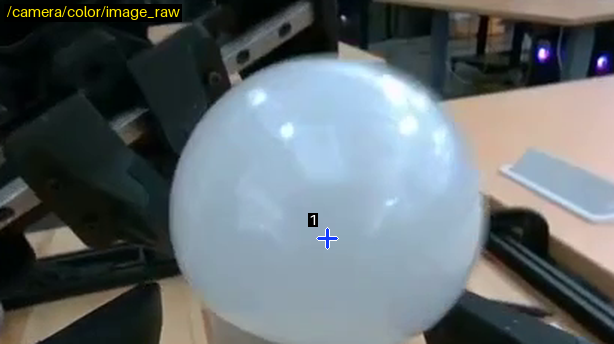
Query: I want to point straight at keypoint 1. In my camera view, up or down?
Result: Go up.
